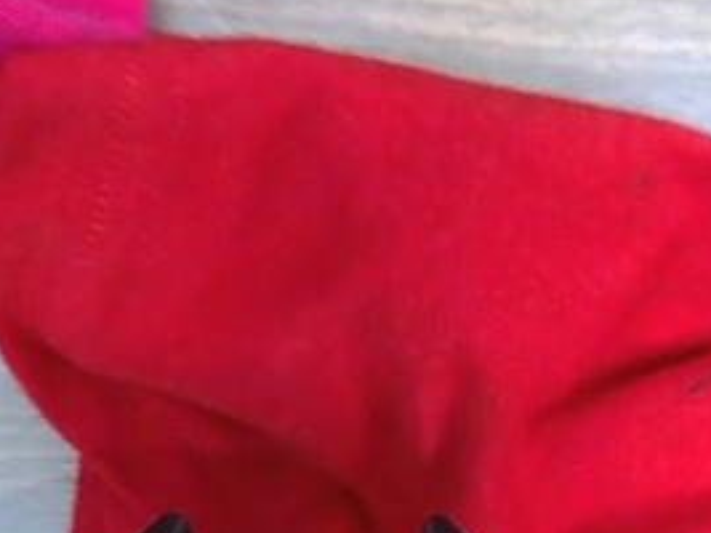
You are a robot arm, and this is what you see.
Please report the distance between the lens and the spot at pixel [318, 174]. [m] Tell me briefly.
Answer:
0.144 m.
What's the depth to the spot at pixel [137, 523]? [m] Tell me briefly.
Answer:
0.171 m, roughly.
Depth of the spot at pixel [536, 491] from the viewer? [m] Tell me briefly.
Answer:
Close to 0.166 m.
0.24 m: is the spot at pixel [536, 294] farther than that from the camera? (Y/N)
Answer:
N.
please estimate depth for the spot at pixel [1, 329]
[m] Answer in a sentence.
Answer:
The depth is 0.151 m.
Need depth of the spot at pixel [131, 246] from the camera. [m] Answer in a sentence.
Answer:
I'd estimate 0.145 m.
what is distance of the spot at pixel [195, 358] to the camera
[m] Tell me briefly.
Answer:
Estimated at 0.149 m.
